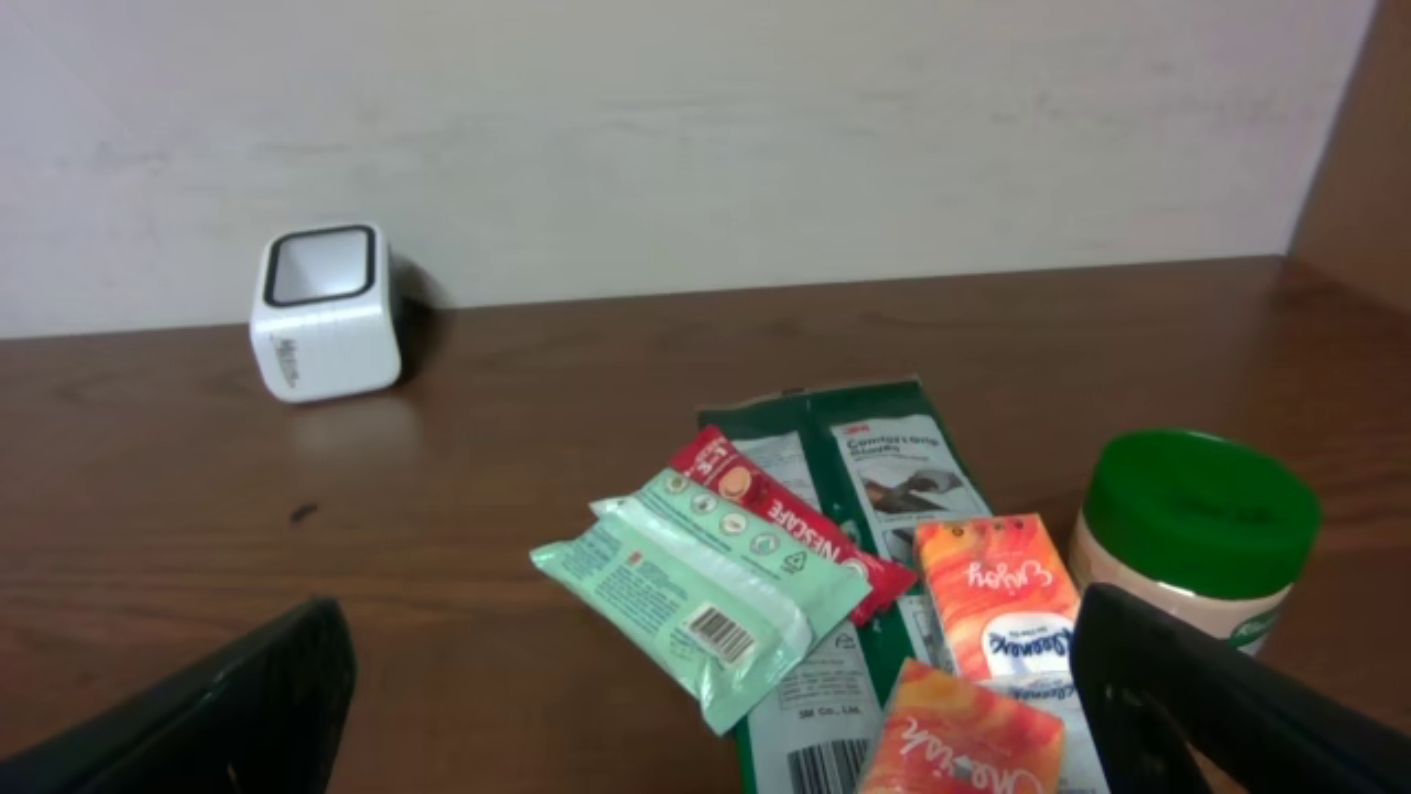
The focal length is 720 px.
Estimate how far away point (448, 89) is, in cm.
53.3
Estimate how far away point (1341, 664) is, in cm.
27.7
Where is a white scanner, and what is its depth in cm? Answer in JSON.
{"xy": [325, 294], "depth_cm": 48.6}
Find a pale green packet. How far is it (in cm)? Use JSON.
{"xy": [713, 587], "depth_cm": 29.3}
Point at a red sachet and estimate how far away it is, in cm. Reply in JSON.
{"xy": [708, 462], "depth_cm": 38.2}
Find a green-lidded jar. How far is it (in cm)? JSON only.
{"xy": [1198, 519], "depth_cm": 24.0}
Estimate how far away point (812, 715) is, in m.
0.26
